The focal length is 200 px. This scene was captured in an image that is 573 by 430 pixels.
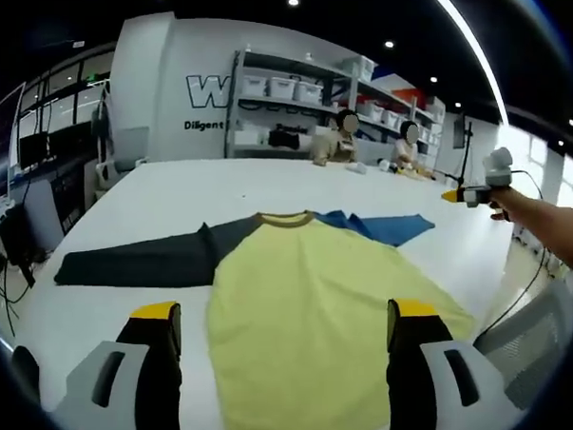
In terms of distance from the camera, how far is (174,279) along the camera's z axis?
0.241 metres

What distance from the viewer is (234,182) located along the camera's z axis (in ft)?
2.209

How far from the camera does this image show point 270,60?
1.851 m

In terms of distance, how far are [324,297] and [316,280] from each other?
0.113ft

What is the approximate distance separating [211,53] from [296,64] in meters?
1.114

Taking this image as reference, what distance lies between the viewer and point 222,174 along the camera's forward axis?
2.471 feet

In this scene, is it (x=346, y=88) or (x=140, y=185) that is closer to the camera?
(x=140, y=185)

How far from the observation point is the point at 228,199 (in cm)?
52.5

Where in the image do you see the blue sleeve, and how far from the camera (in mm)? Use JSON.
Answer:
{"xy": [382, 228], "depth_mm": 456}

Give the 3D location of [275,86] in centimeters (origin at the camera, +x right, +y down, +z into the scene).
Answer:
(-12.4, -139.0, 186.3)

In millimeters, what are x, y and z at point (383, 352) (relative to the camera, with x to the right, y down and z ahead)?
(110, 156, 170)

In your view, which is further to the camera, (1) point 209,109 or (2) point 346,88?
(2) point 346,88

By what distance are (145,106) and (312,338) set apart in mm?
2534

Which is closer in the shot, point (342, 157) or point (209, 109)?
point (342, 157)

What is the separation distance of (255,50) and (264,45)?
74.8cm

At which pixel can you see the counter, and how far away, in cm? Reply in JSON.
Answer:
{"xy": [159, 200], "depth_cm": 47.7}

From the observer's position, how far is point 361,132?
3.221 meters

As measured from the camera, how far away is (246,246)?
334 millimetres

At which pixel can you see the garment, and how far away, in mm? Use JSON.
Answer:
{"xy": [311, 300], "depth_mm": 246}

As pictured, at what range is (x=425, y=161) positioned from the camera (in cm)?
375.1
